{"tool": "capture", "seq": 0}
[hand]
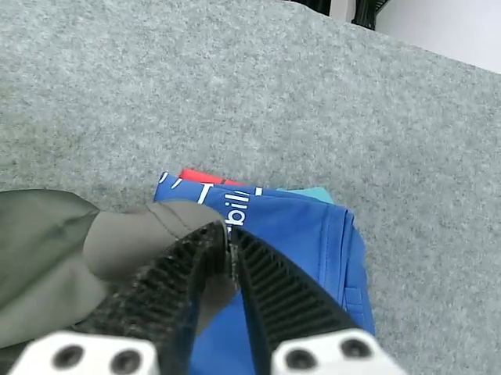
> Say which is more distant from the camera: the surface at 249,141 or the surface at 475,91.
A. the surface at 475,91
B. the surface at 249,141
A
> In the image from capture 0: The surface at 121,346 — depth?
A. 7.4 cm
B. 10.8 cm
A
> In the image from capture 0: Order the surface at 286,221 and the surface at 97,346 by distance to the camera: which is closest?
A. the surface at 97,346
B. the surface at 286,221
A
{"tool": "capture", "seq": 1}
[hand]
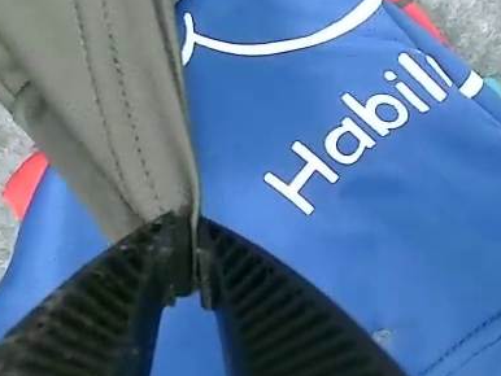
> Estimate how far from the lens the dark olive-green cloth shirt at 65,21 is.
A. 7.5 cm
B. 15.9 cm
B
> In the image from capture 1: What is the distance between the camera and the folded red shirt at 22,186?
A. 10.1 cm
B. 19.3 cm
B
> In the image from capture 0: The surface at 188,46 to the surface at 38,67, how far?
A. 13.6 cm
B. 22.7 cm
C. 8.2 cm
A
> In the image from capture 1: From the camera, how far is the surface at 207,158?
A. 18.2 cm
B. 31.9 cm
A
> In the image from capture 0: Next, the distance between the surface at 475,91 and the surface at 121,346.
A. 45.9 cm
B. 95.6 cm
A
